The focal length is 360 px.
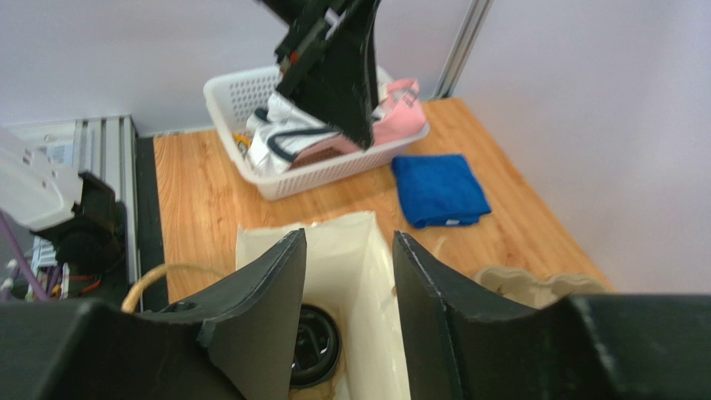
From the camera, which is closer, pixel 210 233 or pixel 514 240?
pixel 210 233

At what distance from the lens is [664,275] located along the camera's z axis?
1.807ft

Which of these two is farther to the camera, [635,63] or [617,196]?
[617,196]

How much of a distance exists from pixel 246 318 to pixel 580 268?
726mm

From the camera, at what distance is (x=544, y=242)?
666 millimetres

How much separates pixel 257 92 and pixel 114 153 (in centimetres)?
27.9

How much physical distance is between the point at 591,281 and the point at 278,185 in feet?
1.629

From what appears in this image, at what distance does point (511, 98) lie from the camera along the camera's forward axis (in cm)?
75.7

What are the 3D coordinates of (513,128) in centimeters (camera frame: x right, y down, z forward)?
(35.1, -15.1, 77.0)

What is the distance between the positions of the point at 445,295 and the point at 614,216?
67.5 centimetres

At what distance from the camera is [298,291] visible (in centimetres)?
13.4

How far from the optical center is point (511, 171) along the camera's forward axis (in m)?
0.771

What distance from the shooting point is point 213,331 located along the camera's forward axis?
5.6 centimetres

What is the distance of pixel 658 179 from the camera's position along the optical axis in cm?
53.2

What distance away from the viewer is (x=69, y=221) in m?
0.394

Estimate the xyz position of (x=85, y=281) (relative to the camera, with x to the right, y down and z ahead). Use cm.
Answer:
(-36.3, 11.3, 48.5)

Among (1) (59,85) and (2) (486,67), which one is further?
(2) (486,67)

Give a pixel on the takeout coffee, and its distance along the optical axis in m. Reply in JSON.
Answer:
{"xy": [313, 346], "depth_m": 0.408}
